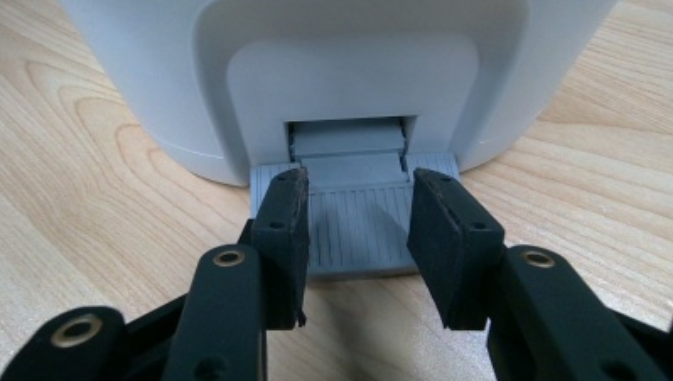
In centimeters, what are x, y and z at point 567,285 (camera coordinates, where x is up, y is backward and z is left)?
(-1.6, -6.1, -3.8)

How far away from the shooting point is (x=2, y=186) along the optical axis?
13.3 centimetres

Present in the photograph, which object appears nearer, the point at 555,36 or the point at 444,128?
the point at 555,36

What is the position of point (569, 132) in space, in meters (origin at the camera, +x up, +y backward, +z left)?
(0.024, -0.151, -0.096)

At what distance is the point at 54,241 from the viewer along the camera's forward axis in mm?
121

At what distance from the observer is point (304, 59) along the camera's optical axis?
3.46 inches

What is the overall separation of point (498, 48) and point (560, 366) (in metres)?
0.07

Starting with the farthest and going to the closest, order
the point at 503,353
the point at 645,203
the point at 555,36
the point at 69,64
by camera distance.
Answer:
the point at 69,64 → the point at 645,203 → the point at 555,36 → the point at 503,353

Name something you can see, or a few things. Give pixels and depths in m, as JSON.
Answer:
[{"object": "grey foot pedal", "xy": [356, 228], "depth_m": 0.098}]

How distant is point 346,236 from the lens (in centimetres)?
9.7

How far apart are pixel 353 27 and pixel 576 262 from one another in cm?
10.2

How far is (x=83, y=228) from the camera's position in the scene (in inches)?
4.89

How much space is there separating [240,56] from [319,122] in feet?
0.11

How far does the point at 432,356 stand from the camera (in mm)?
103

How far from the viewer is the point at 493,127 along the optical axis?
0.11 m

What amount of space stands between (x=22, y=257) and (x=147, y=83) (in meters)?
0.08

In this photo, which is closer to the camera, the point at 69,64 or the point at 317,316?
the point at 317,316

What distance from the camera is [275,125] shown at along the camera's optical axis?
0.11 m
